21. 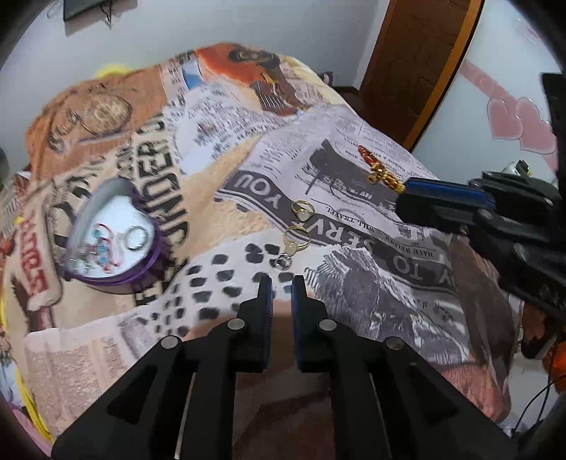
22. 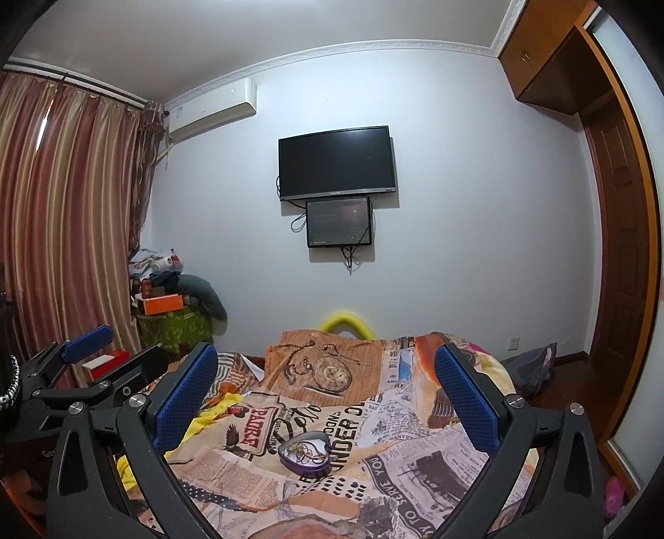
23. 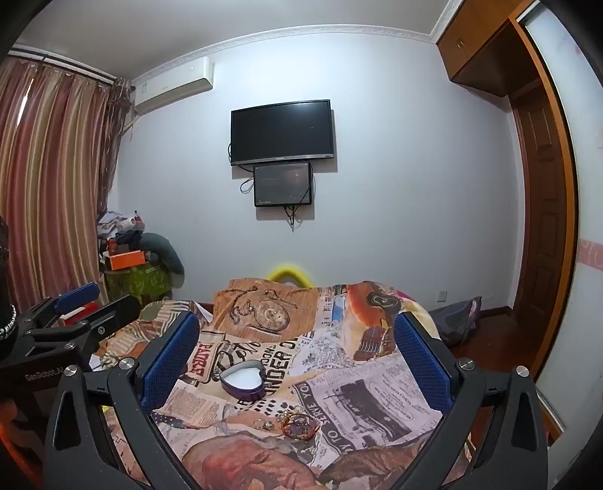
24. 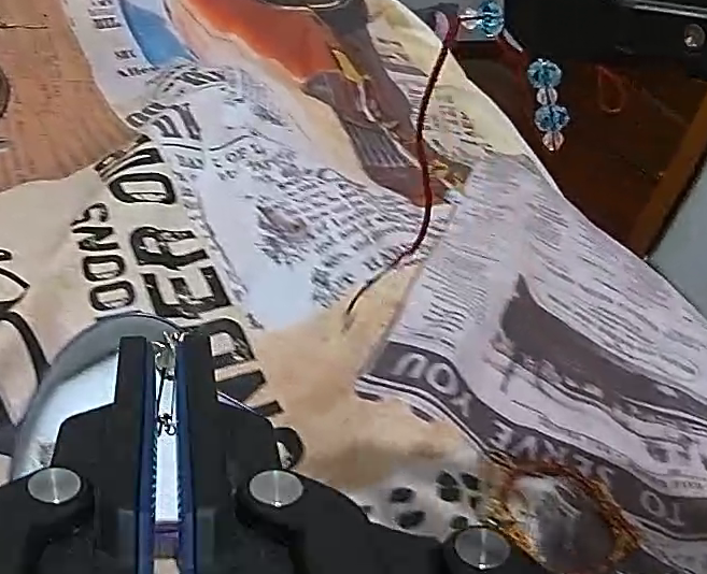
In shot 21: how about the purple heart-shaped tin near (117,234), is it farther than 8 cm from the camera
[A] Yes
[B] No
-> A
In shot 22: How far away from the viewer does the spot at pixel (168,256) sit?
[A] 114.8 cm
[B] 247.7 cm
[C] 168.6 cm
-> C
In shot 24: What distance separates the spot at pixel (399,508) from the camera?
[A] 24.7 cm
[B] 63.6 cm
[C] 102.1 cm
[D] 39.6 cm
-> A
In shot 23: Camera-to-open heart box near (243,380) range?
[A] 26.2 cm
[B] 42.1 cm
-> B
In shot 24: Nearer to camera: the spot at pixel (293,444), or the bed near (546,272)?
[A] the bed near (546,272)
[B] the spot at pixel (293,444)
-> B
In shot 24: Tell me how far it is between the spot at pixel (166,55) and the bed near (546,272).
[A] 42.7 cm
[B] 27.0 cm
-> A
